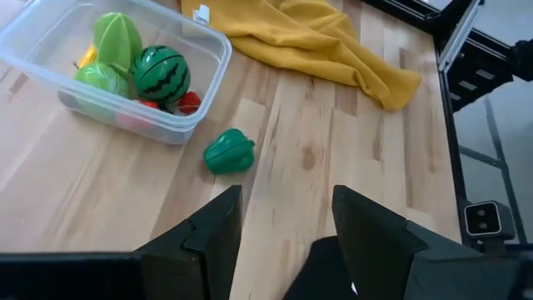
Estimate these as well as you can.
If I draw an arrow from the small red tomato located at 189,102 to the gripper, does it point left or right? Answer: Right.
Is the striped melon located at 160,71's pixel x-coordinate greater than half the image width? Answer: No.
Fill the blank with left or right so the sentence is correct for the camera view: 'The gripper is not to the ___ of the striped melon.' Answer: Left.
